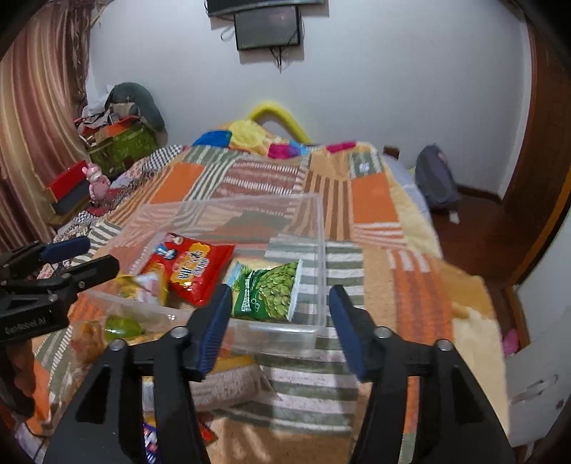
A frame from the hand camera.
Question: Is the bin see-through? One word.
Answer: Yes

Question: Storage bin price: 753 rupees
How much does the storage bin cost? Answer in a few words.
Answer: 753 rupees

Question: Please tell me whether the green pea packet at pixel 271,293 or the point at pixel 143,286 is farther from the camera.
Answer: point at pixel 143,286

Question: Estimate how far from the lens the point at pixel 435,178 is. I need it in centimeters.
Answer: 110.5

Question: depth of point 199,115
I need it in centimeters.
Answer: 136.9

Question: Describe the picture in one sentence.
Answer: Black robot grippers reach toward a clear bin holding colourful snack packets, with more packets around it on a striped cloth in a room.

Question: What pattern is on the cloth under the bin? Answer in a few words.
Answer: Multicoloured stripes

